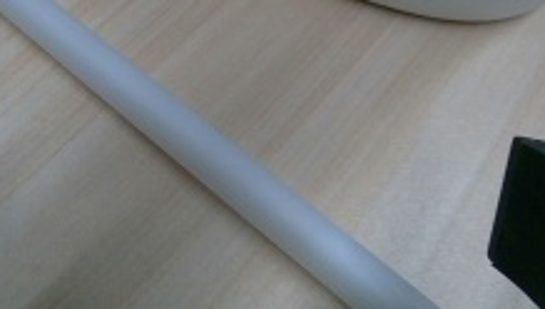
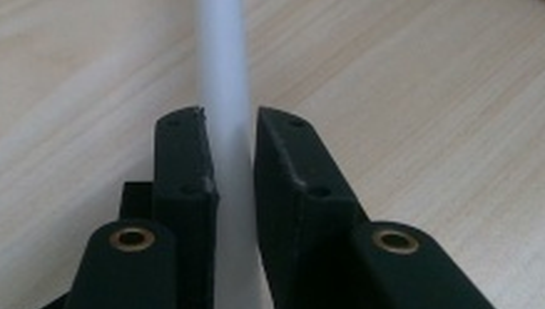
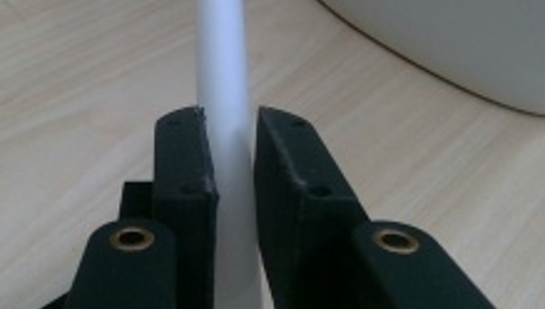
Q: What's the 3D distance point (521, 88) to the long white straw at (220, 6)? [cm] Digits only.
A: 18.0
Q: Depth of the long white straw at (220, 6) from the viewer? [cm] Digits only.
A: 12.9
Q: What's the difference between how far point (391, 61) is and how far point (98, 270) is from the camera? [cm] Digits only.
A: 21.1
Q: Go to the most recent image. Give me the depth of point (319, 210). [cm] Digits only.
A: 7.9
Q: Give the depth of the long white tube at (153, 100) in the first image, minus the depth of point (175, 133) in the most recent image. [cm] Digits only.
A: 3.2
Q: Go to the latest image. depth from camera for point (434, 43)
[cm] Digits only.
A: 26.3
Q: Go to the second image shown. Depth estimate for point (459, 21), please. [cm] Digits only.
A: 18.9
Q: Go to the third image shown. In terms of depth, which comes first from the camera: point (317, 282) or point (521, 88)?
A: point (317, 282)
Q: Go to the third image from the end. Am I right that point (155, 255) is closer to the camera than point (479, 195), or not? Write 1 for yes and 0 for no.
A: 1
